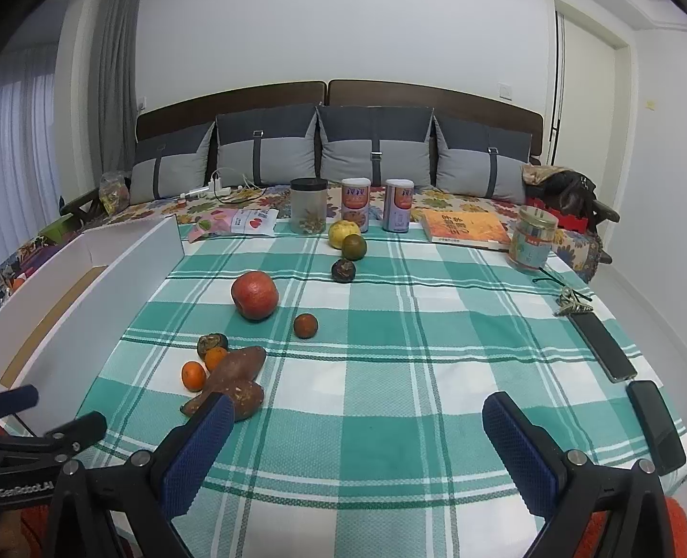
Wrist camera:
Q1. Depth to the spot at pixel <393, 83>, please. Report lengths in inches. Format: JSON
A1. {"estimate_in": 51.6}

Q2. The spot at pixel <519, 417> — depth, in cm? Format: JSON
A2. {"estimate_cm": 7.7}

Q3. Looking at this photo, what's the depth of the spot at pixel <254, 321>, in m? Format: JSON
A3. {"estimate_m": 0.396}

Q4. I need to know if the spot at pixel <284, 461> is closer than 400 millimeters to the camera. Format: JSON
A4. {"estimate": true}

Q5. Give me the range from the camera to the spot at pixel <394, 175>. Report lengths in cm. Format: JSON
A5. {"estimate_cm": 137.2}

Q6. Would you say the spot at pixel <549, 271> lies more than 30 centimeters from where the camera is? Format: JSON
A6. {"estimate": true}

